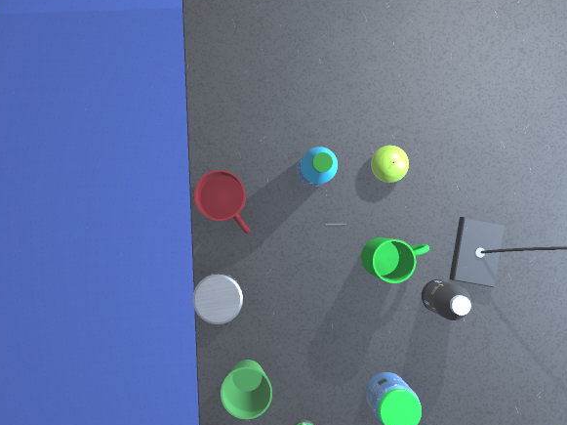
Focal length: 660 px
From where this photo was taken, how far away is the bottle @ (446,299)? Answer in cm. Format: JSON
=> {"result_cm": 106.8}
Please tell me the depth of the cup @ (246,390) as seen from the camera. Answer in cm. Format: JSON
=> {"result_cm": 115.9}
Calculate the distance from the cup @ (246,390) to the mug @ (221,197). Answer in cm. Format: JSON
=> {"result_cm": 33.7}
